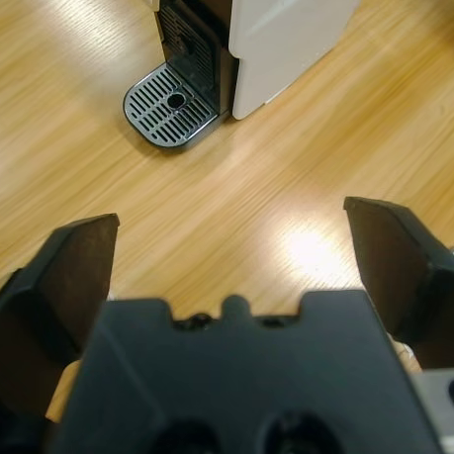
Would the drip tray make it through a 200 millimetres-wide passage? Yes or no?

Yes.

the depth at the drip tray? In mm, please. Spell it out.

Three hundred nine millimetres.

